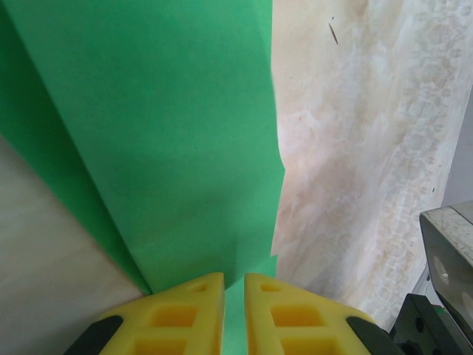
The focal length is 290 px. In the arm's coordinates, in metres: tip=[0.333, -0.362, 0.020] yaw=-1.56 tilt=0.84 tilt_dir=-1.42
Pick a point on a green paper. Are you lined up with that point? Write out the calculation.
Green paper: at (32, 125)
Spot straight below the gripper: (226, 281)
Error right in the image ≈ -0.044 m
Error up in the image ≈ 0.055 m
Image right, in the arm's axes = (cos(yaw), sin(yaw)) = (cos(-1.56), sin(-1.56)) = (0.011, -1.000)
Image up, in the arm's axes = (-sin(yaw), cos(yaw)) = (1.000, 0.011)
Move = error right × image right + error up × image up = -0.044 × (0.011, -1.000) + 0.055 × (1.000, 0.011) = (0.055, 0.045) m
Target = tip + move = (0.333, -0.362) + (0.055, 0.045) = (0.388, -0.317) m
Distance to move = √(0.055² + 0.045²) = 0.071 m
Lined up (within 0.02 m)? 0.071 ≥ 0.02, so no
